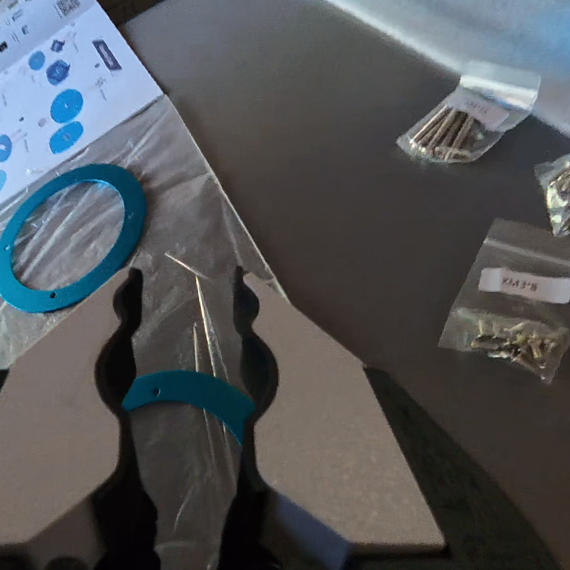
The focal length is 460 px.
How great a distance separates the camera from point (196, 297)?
9.50 inches

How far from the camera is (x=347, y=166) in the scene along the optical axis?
0.265 m

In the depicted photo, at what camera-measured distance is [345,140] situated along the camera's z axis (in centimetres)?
27.7

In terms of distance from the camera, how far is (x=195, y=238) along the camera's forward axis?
0.264 metres

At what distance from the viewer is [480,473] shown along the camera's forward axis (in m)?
0.078

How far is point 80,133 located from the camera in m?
0.357

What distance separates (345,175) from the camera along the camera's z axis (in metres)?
0.262

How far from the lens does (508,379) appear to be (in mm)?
188

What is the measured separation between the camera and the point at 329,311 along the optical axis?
0.720 feet
